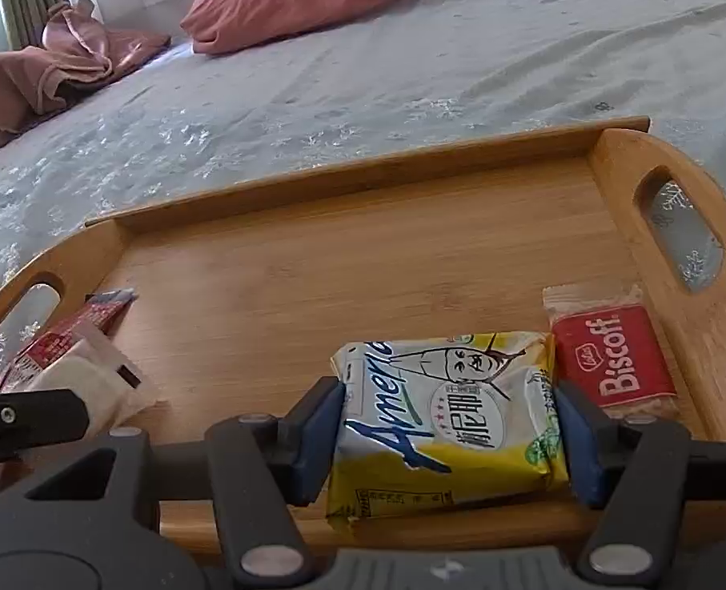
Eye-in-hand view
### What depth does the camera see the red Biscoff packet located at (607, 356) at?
180 millimeters

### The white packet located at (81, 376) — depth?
200 millimeters

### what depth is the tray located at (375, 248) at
293 millimeters

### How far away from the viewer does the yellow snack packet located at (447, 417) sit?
133 millimeters

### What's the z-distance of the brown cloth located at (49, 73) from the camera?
1108 millimeters

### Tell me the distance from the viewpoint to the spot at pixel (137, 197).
472 millimeters

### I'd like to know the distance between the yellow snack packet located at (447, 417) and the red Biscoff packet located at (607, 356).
76 millimeters

